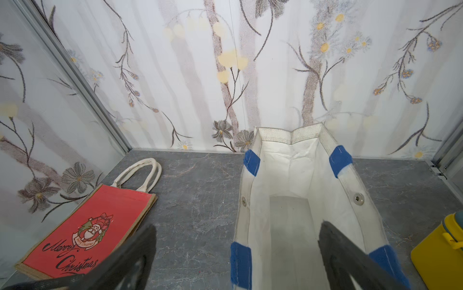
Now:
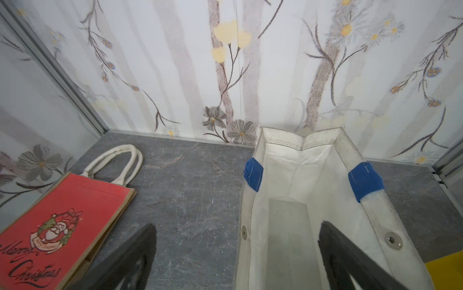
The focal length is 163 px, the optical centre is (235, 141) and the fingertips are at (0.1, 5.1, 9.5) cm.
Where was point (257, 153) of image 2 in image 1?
[254, 146]
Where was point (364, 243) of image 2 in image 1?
[343, 209]
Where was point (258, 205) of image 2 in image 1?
[257, 188]
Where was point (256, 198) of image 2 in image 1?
[255, 182]
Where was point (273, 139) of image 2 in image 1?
[268, 137]
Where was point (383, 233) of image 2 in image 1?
[352, 196]
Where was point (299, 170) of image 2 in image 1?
[293, 163]
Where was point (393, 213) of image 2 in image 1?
[358, 179]
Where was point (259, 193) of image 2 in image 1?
[258, 178]
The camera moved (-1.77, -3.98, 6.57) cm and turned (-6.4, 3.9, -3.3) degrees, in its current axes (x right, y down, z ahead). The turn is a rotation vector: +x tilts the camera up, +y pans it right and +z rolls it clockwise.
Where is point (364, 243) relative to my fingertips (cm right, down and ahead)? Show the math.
Match in image 1: (343, 209)
Lens distortion: small
Without the rotation = (343, 209) rotated by (6.4, -3.9, 3.3) degrees = (321, 192)
Disparity in y = 192 - 243 = -51 px
Pixels from centre = 192 - 141 = 51 px
Depth = (focal length × move down - pixels from centre × move ahead) / disparity = (163 × (-3.98) - 51 × 6.57) / (-51) = (-648.74 - 335.07) / (-51) = -983.81 / (-51) = 19.3 cm
Right of the camera ≈ 15.3 cm
Down from the camera ≈ 11.3 cm
From the fingertips = (right, down, depth) - fingertips = (15.3, 11.3, 19.3) - (0.1, 5.1, 9.5) = (15.2, 6.2, 9.8) cm
Would closing now pinch that exact spot? no
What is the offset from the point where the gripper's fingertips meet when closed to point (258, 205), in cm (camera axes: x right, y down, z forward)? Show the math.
Match in image 1: (257, 188)
Lens distortion: small
Without the rotation = (257, 188) rotated by (6.4, -3.9, 3.3) degrees = (243, 169)
Disparity in y = 169 - 205 = -36 px
Pixels from centre = 169 - 141 = 28 px
Depth = (focal length × move down - pixels from centre × move ahead) / disparity = (163 × (-3.98) - 28 × 6.57) / (-36) = (-648.74 - 183.96) / (-36) = -832.7 / (-36) = 23.1 cm
Right of the camera ≈ 3.3 cm
Down from the camera ≈ 8.5 cm
From the fingertips = (right, down, depth) - fingertips = (3.3, 8.5, 23.1) - (0.1, 5.1, 9.5) = (3.2, 3.4, 13.6) cm
Would closing now pinch that exact spot? no
